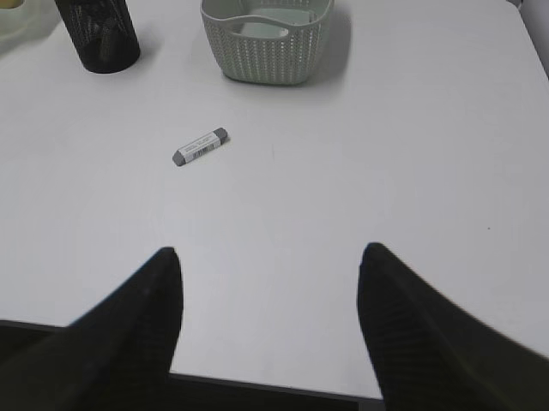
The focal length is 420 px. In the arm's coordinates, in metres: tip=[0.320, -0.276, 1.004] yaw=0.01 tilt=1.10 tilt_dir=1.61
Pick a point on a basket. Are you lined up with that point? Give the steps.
Basket: at (268, 42)
Going straight down, the gripper lands: below the image
Error right in the image ≈ -0.007 m
Error up in the image ≈ 0.361 m
Image right, in the arm's axes = (cos(yaw), sin(yaw)) = (cos(0.01), sin(0.01)) = (1.000, 0.010)
Image up, in the arm's axes = (-sin(yaw), cos(yaw)) = (-0.010, 1.000)
Move = error right * image right + error up * image up = -0.007 * (1.000, 0.010) + 0.361 * (-0.010, 1.000) = (-0.011, 0.361) m
Target = tip + move = (0.320, -0.276) + (-0.011, 0.361) = (0.309, 0.085) m
Length of the move = sqrt((-0.011)^2 + 0.361^2) = 0.361 m
Lined up (within 0.02 m)? 0.361 >= 0.02, so no
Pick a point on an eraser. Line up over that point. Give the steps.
Eraser: at (214, 139)
Going straight down, the gripper lands: below the image
Error right in the image ≈ -0.068 m
Error up in the image ≈ 0.269 m
Image right, in the arm's axes = (cos(yaw), sin(yaw)) = (cos(0.01), sin(0.01)) = (1.000, 0.010)
Image up, in the arm's axes = (-sin(yaw), cos(yaw)) = (-0.010, 1.000)
Move = error right * image right + error up * image up = -0.068 * (1.000, 0.010) + 0.269 * (-0.010, 1.000) = (-0.071, 0.268) m
Target = tip + move = (0.320, -0.276) + (-0.071, 0.268) = (0.249, -0.008) m
Length of the move = sqrt((-0.071)^2 + 0.268^2) = 0.277 m
Lined up to begin with (within 0.02 m)? 0.277 >= 0.02, so no
